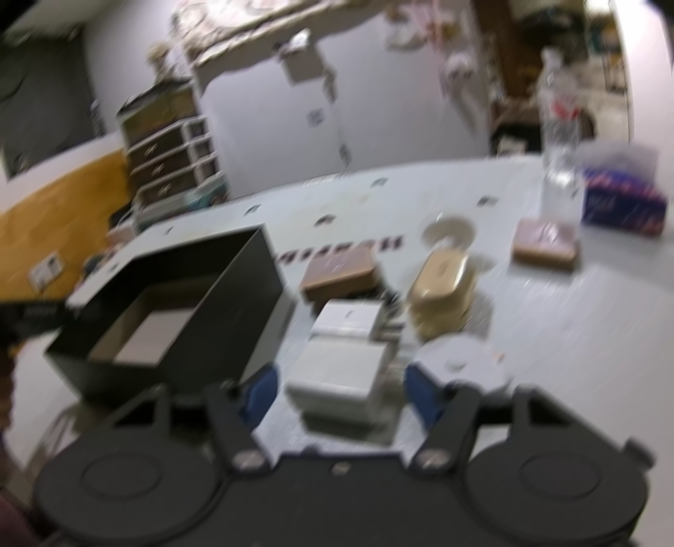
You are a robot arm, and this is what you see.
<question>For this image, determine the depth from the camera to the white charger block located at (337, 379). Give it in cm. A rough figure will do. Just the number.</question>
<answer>16</answer>
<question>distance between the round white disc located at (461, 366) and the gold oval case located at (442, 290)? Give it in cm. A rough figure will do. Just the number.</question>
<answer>5</answer>
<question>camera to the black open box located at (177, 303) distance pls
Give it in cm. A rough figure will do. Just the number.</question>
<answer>33</answer>
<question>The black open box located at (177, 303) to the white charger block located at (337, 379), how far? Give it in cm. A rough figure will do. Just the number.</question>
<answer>25</answer>
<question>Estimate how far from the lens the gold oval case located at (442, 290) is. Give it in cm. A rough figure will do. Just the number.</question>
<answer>19</answer>
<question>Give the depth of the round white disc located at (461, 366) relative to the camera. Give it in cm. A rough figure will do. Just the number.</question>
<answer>16</answer>
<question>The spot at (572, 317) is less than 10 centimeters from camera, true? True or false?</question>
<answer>False</answer>
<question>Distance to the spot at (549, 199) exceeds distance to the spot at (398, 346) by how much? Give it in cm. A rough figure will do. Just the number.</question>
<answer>14</answer>
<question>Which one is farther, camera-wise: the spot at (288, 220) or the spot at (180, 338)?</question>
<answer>spot at (288, 220)</answer>
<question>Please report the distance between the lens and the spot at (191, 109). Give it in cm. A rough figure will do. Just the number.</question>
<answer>102</answer>
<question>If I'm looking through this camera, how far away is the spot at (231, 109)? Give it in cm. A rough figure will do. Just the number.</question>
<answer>107</answer>
